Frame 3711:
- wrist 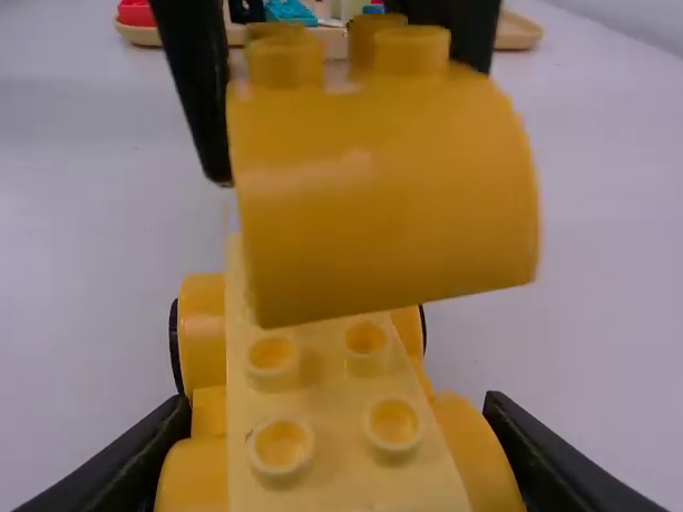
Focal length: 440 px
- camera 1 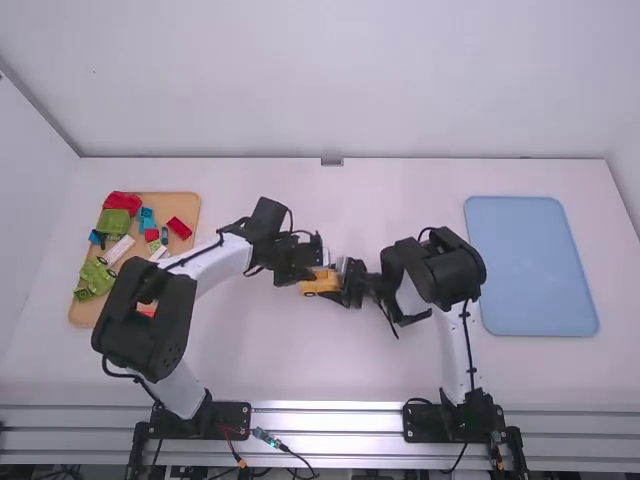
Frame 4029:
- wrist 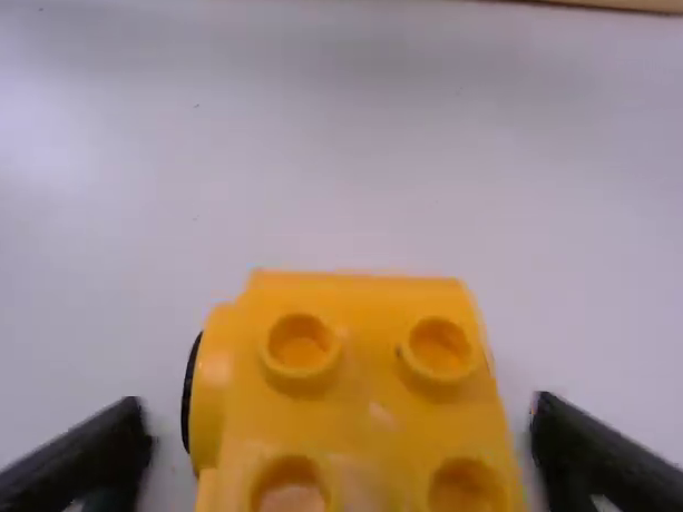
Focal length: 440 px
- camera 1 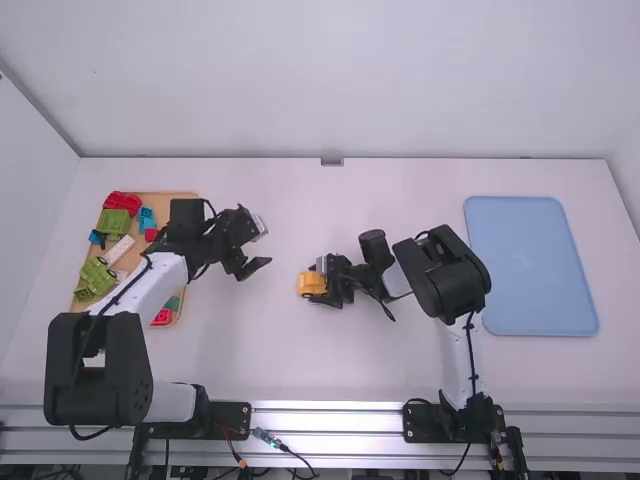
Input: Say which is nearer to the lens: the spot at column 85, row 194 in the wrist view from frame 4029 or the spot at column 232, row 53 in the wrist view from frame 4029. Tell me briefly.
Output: Closer: the spot at column 85, row 194 in the wrist view from frame 4029
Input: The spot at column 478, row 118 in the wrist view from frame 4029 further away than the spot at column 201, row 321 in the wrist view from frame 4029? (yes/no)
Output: Yes
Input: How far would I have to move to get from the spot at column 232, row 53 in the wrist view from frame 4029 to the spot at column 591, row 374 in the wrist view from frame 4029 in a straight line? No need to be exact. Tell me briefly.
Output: I get 22 centimetres.
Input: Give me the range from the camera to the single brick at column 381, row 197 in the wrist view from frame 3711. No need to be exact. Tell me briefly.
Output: Approximately 5 centimetres.
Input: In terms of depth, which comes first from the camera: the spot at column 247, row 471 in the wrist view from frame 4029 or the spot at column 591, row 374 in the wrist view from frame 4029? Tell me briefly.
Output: It's the spot at column 247, row 471 in the wrist view from frame 4029.
